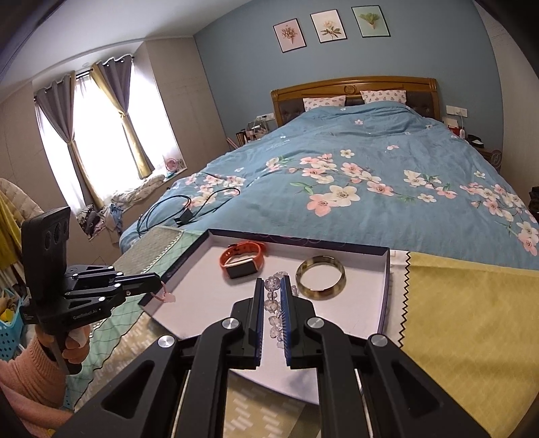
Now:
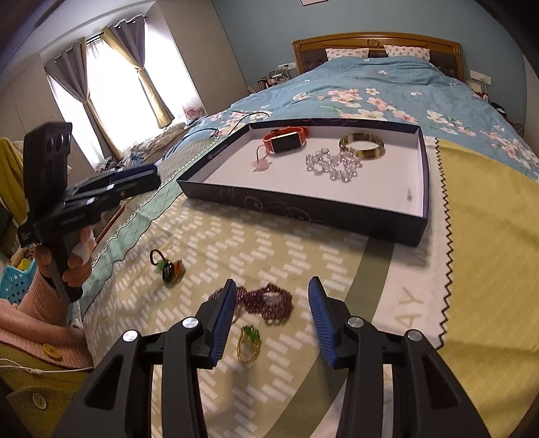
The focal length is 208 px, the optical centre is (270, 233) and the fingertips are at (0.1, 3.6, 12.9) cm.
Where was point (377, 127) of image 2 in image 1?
[341, 248]
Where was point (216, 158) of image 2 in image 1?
[175, 274]
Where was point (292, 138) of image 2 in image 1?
[247, 265]
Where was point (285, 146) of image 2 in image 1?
[240, 272]
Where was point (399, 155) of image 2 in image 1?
[361, 287]
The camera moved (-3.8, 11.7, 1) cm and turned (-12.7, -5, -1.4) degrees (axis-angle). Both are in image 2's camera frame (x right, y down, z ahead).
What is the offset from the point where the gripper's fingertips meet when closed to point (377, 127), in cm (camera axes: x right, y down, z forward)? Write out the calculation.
Same point in image 1: (341, 248)
Lens distortion: too large to triangulate
Depth by eye ≈ 23.7 cm
Right of the camera ≈ 15.2 cm
Down from the camera ≈ -15.1 cm
Offset = (right, down, depth) - fingertips = (15.2, -15.1, 23.7) - (0.1, 3.6, 12.9) = (15.1, -18.7, 10.8) cm
Between the fingers? no
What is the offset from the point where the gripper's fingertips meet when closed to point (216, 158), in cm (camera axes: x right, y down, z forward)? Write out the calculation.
Same point in image 1: (175, 274)
Lens distortion: too large to triangulate
Depth by eye ≈ 32.0 cm
Right of the camera ≈ -9.0 cm
Down from the camera ≈ -12.5 cm
Offset = (right, down, depth) - fingertips = (-9.0, -12.5, 32.0) - (0.1, 3.6, 12.9) = (-9.1, -16.1, 19.1) cm
Between the fingers? no
